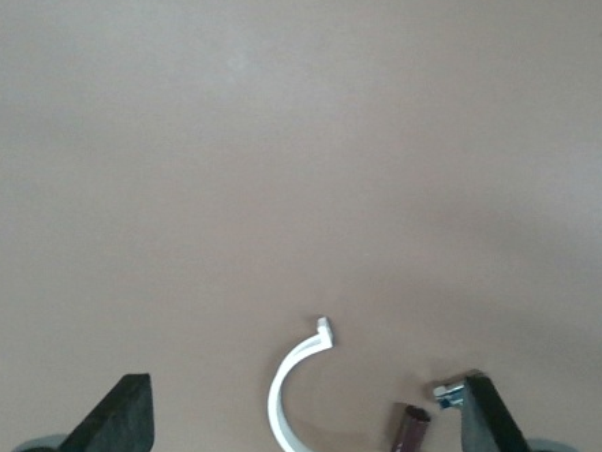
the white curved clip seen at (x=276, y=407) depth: 587 millimeters
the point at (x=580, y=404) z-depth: 554 millimeters
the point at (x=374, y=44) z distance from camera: 525 millimeters
